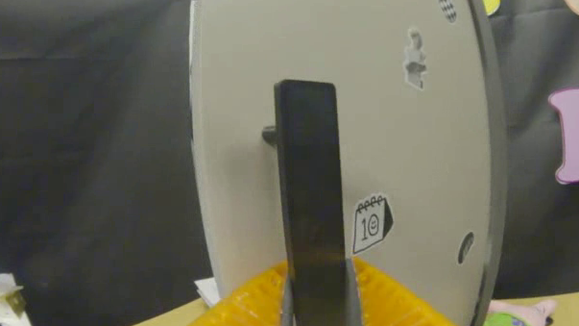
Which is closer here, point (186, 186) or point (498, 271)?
point (498, 271)

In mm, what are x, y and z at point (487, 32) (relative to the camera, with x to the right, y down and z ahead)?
(248, -187, 298)

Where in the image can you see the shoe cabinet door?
[357,108]

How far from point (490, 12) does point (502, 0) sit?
0.07 metres

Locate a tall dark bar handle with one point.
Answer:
(310, 204)

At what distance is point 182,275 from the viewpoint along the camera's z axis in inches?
45.24

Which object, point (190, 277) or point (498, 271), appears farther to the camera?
point (190, 277)

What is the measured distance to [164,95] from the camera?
1.13m

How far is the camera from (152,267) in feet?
3.52

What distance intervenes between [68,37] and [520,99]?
151.8 centimetres

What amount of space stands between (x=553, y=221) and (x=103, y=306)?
1.61m

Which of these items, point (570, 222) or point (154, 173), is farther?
point (154, 173)

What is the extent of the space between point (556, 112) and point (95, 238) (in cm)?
158.4

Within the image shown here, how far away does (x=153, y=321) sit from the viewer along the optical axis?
0.74 metres

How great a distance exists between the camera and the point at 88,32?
2.837ft

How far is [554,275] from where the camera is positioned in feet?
2.13

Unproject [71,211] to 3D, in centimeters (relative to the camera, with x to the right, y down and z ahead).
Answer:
(-78.7, 21.4, 89.1)

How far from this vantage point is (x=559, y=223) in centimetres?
64.3

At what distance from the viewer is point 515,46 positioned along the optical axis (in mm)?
659
